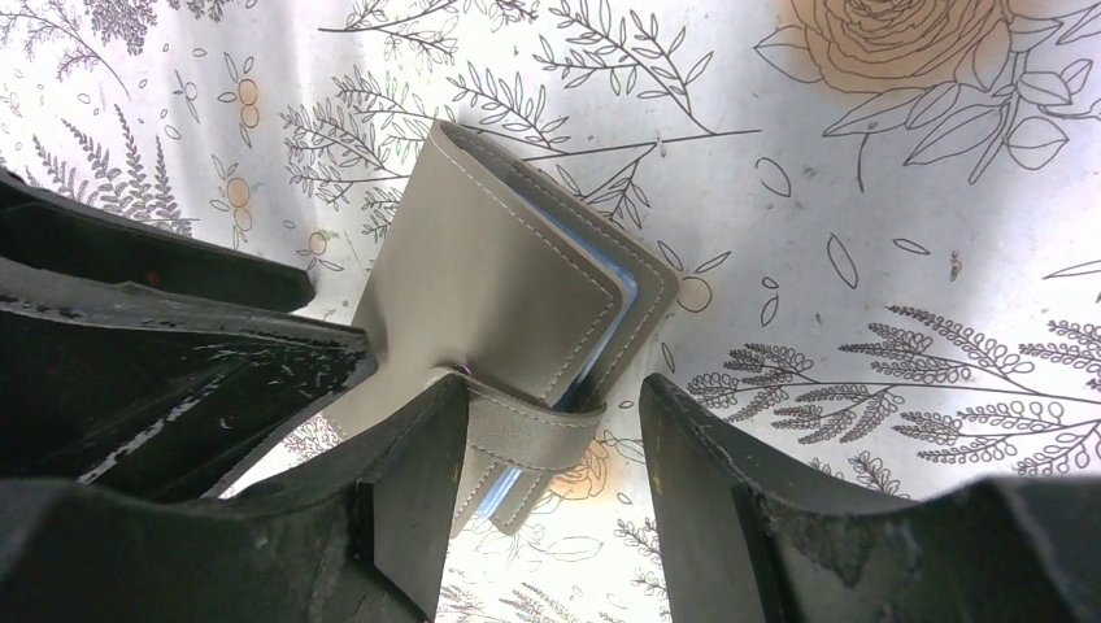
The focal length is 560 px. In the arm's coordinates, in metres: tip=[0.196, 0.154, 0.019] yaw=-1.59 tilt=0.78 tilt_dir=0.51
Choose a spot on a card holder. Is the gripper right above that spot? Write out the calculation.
Card holder: pixel (499, 304)
Where the gripper would land: (552, 386)
Error right in the picture ≈ -0.011 m
Error up in the picture ≈ 0.023 m
Picture right, in the arm's axes = (cos(yaw), sin(yaw)) = (cos(-1.59), sin(-1.59)) = (-0.019, -1.000)
Picture up, in the arm's axes = (-sin(yaw), cos(yaw)) = (1.000, -0.019)
Move = error right × picture right + error up × picture up = -0.011 × (-0.019, -1.000) + 0.023 × (1.000, -0.019) = (0.023, 0.011) m
Goal = tip + move = (0.196, 0.154) + (0.023, 0.011) = (0.219, 0.165) m
Length of the move = √(0.023² + 0.011²) = 0.025 m
Lined up (within 0.02 m)? 0.025 ≥ 0.02, so no
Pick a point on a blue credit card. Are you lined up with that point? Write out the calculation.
Blue credit card: pixel (510, 476)
Where the gripper would land: (552, 386)
Error right in the picture ≈ -0.014 m
Error up in the picture ≈ -0.029 m
Picture right, in the arm's axes = (cos(yaw), sin(yaw)) = (cos(-1.59), sin(-1.59)) = (-0.019, -1.000)
Picture up, in the arm's axes = (-sin(yaw), cos(yaw)) = (1.000, -0.019)
Move = error right × picture right + error up × picture up = -0.014 × (-0.019, -1.000) + (-0.029) × (1.000, -0.019) = (-0.029, 0.015) m
Goal = tip + move = (0.196, 0.154) + (-0.029, 0.015) = (0.167, 0.169) m
Length of the move = √((-0.029)² + 0.015²) = 0.033 m
Lined up (within 0.02 m)? 0.033 ≥ 0.02, so no
